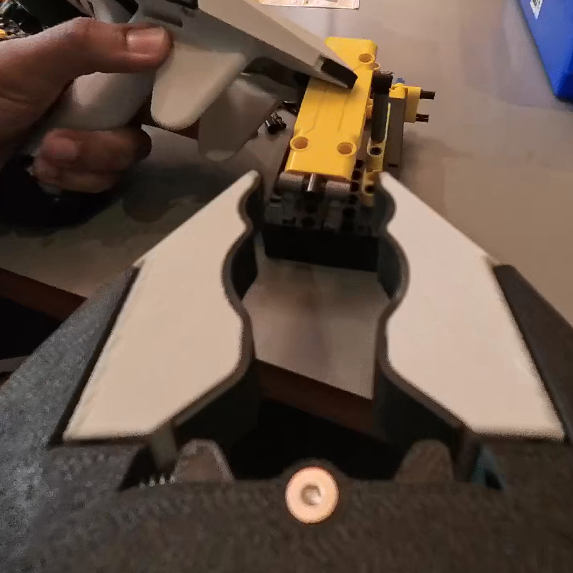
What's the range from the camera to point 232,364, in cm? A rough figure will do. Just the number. 8
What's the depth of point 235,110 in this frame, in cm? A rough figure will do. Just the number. 20
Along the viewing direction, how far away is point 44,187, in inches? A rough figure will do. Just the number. 8
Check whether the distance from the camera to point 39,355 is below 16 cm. Yes
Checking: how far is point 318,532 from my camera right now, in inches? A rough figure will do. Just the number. 2
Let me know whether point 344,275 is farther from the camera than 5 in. Yes
